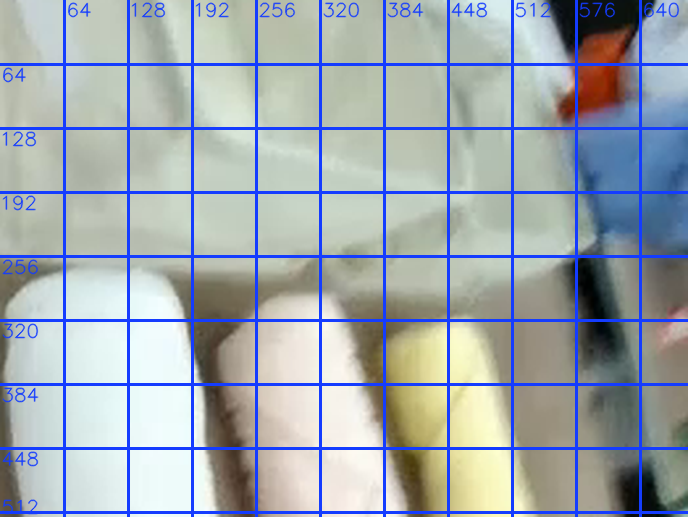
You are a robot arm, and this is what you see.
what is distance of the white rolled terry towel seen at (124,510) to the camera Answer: 35.7 cm
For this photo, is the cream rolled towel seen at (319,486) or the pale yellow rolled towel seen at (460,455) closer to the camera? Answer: the cream rolled towel
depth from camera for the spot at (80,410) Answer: 36.3 cm
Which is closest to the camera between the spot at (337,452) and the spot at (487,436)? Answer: the spot at (337,452)
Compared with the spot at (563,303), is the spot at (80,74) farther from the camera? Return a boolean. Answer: false
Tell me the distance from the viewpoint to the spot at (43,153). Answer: 40.3 cm
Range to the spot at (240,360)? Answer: 50.9 cm
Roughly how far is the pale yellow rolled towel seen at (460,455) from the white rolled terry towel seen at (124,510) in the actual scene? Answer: 34.6 cm
